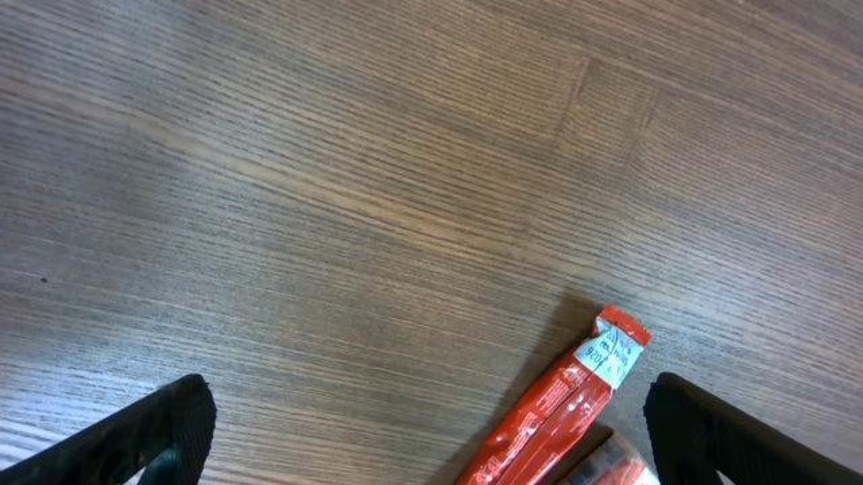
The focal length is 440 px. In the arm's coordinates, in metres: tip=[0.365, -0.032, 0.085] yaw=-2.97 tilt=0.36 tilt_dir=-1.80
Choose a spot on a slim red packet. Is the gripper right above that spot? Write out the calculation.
Slim red packet: at (564, 399)
Spot straight below the gripper: (398, 293)
Offset right in the picture: about 0.074 m
Offset up in the picture: about -0.047 m
Picture right, in the arm's axes = (cos(yaw), sin(yaw)) = (cos(-2.97), sin(-2.97)) = (-0.985, -0.171)
Picture up, in the arm's axes = (-sin(yaw), cos(yaw)) = (0.171, -0.985)
Move = offset right * picture right + offset up * picture up = 0.074 * (-0.985, -0.171) + (-0.047) * (0.171, -0.985) = (-0.081, 0.034) m
Target = tip + move = (0.365, -0.032) + (-0.081, 0.034) = (0.284, 0.002) m
Distance to move = sqrt((-0.081)^2 + 0.034^2) = 0.088 m
Lined up (within 0.02 m)? 0.088 >= 0.02, so no
